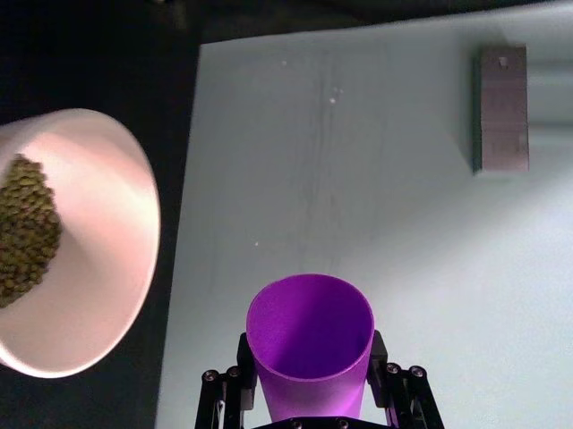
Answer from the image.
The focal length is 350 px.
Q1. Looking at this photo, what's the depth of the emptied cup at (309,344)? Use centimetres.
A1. 16.7 cm

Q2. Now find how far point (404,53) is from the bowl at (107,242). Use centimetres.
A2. 73.9 cm

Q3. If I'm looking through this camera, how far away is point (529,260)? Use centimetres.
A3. 67.2 cm

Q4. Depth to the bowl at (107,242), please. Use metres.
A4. 0.242 m

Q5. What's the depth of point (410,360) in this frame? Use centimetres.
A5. 67.6 cm

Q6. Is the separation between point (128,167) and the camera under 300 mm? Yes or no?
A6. yes

